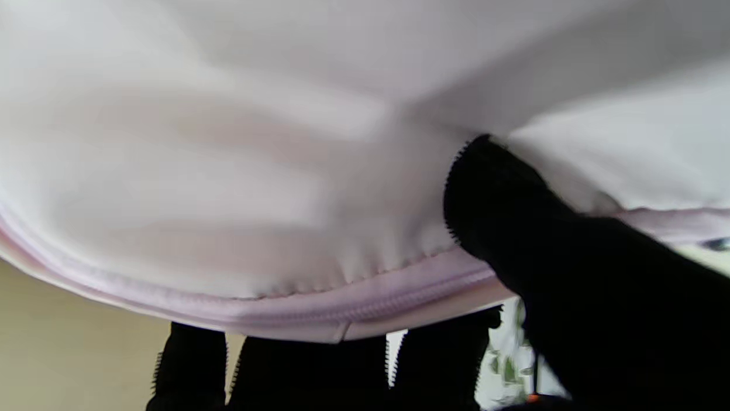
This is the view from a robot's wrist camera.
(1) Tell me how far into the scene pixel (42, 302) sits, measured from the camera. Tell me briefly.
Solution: About 0.227 meters.
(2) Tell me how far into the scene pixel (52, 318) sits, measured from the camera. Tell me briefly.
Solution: About 0.230 meters.
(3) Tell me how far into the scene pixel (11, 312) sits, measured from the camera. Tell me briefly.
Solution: About 0.213 meters.
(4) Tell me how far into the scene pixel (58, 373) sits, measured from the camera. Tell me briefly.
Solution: About 0.229 meters.
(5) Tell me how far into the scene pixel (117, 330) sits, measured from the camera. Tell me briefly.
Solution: About 0.260 meters.
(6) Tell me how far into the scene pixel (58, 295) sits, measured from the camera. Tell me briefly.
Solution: About 0.235 meters.
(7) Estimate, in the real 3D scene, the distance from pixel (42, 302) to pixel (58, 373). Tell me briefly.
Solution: Roughly 0.055 meters.
